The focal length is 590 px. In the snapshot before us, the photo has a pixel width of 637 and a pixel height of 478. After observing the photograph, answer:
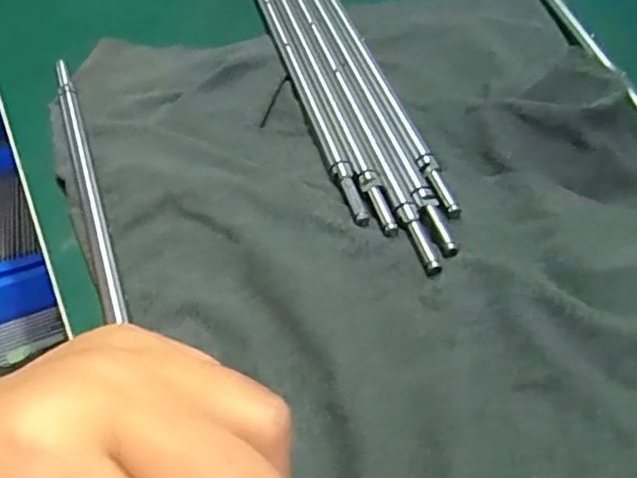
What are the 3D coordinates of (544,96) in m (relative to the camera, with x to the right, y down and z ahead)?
(0.085, -0.054, 0.225)

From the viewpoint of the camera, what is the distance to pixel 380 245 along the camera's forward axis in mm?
206

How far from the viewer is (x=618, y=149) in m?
0.220

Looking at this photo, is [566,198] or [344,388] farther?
[566,198]

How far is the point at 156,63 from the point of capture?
0.269m

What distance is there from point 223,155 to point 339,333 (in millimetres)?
84

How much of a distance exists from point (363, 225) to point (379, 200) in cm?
1.2

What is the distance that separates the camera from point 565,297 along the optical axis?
183 mm

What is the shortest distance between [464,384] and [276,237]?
76mm

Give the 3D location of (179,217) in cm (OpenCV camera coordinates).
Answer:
(-5.0, -0.8, 20.9)

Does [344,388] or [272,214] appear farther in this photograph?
[272,214]

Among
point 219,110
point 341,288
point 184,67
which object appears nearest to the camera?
point 341,288

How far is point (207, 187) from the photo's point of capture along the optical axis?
213 millimetres

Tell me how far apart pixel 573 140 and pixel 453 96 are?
1.98 inches

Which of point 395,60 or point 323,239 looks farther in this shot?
point 395,60

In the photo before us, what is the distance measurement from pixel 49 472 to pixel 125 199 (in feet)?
0.412

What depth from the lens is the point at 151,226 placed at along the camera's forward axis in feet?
0.685

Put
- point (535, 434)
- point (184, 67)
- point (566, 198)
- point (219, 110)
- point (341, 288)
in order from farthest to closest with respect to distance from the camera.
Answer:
point (184, 67) → point (219, 110) → point (566, 198) → point (341, 288) → point (535, 434)

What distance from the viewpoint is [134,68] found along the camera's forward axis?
10.53 inches

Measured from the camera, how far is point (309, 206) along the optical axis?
21.3cm

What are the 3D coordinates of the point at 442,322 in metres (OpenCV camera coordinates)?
(0.038, 0.025, 0.186)

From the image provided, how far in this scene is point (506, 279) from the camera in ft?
0.621

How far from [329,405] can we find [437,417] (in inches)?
1.17
